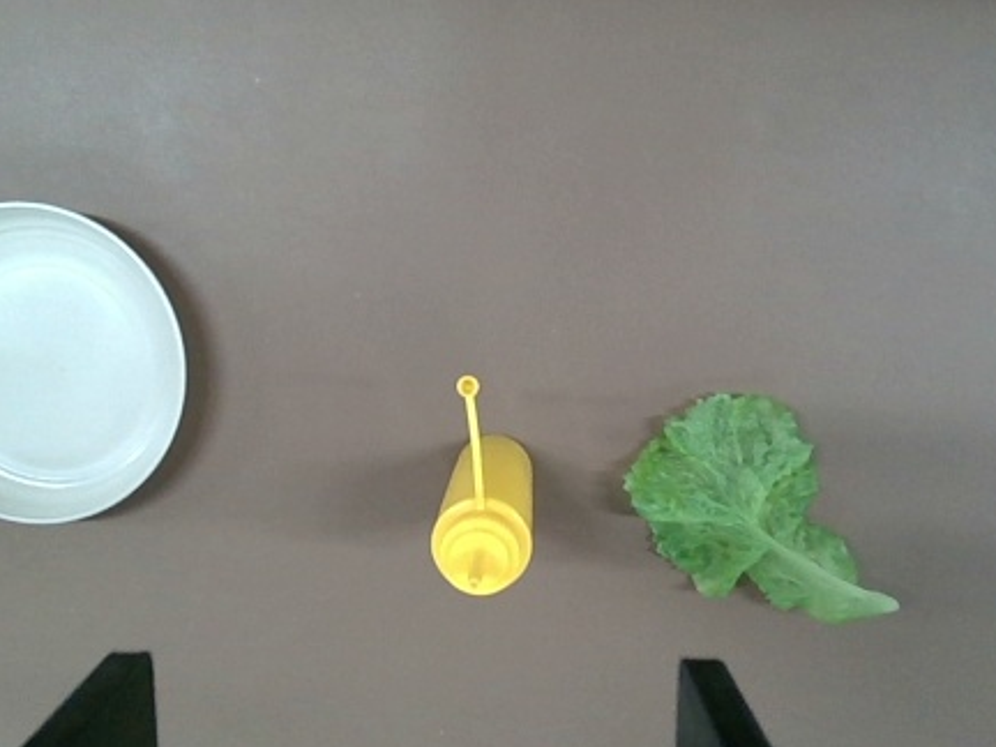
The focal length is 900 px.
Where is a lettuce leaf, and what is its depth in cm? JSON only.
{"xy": [725, 483], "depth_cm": 53.5}
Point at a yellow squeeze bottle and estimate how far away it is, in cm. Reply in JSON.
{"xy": [485, 524], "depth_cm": 41.2}
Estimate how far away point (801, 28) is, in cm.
51.3
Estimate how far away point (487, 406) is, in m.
0.555
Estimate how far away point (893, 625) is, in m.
0.559
